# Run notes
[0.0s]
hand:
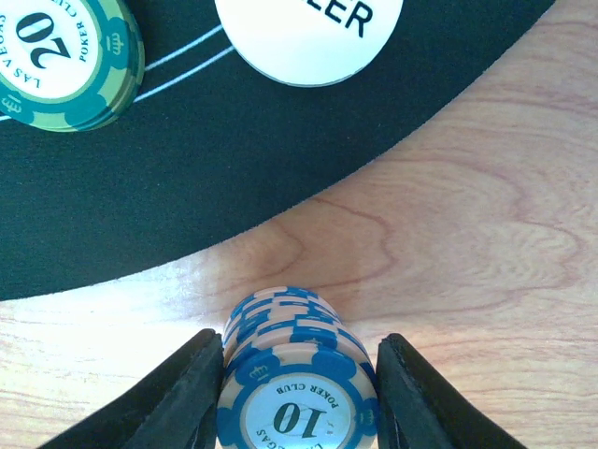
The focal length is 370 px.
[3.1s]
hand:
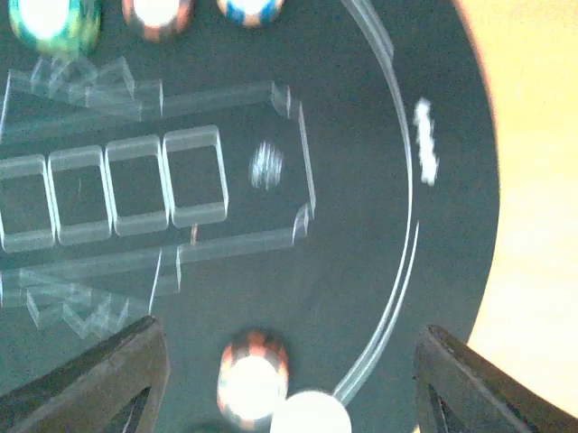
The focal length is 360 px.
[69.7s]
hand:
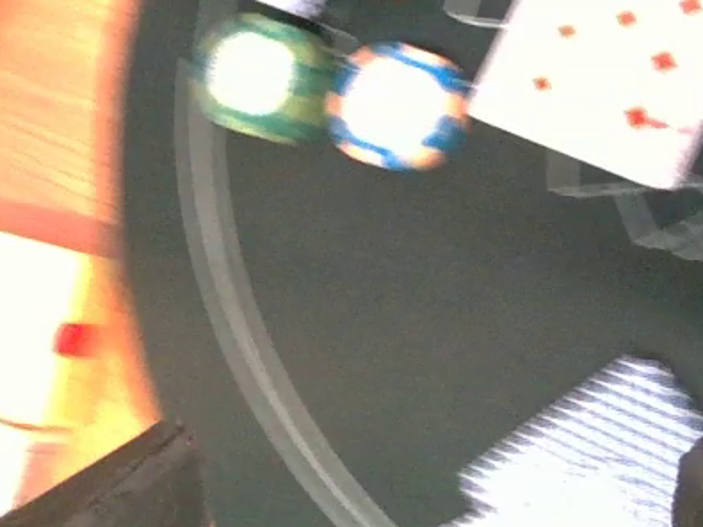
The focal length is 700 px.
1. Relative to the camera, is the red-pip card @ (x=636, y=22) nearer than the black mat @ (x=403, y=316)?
Yes.
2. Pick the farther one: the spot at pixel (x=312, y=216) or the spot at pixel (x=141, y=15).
The spot at pixel (x=141, y=15).
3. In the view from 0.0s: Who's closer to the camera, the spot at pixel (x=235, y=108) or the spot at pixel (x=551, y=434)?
The spot at pixel (x=235, y=108).
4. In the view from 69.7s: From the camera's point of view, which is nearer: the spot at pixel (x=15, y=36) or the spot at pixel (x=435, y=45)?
The spot at pixel (x=435, y=45).
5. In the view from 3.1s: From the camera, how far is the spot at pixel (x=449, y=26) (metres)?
0.199 m.
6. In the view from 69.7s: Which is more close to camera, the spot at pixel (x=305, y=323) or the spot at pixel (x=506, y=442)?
The spot at pixel (x=506, y=442).
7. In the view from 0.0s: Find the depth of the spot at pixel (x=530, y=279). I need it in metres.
0.117 m.
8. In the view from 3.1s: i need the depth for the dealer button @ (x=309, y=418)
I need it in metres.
0.204 m.
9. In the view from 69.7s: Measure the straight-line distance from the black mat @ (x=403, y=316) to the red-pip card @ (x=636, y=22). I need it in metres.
0.112 m.
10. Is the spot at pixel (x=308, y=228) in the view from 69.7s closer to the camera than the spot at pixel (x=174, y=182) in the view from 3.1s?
No.
